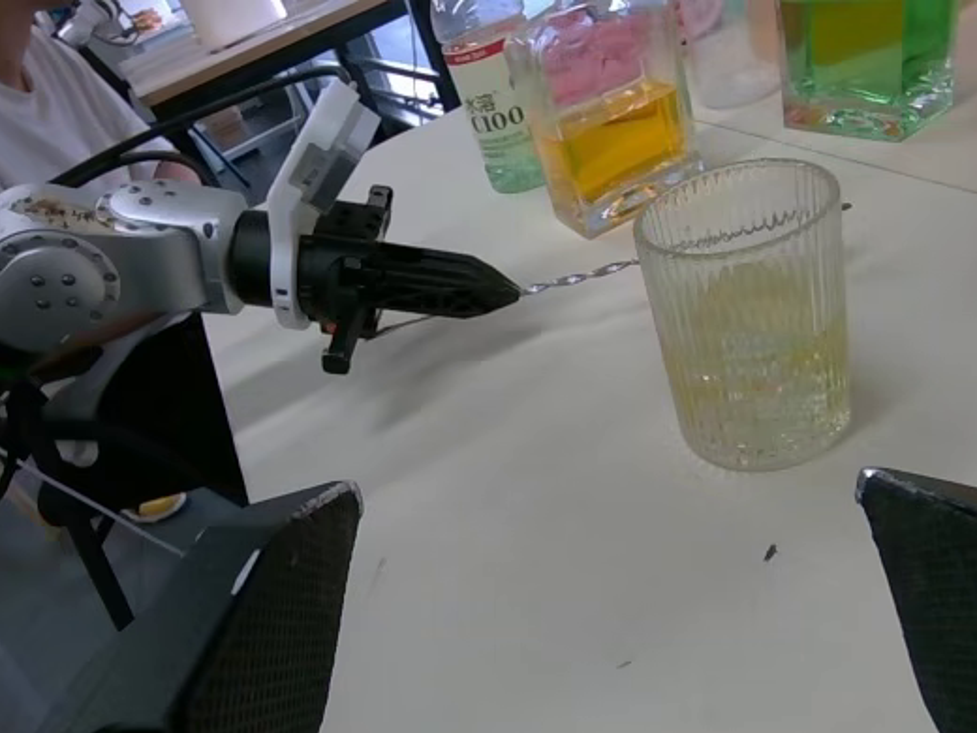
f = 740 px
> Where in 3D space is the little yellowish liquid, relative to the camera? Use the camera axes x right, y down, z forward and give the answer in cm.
[7.4, -2.7, 25.0]
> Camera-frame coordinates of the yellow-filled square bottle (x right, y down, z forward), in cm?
[3.5, -21.7, 42.3]
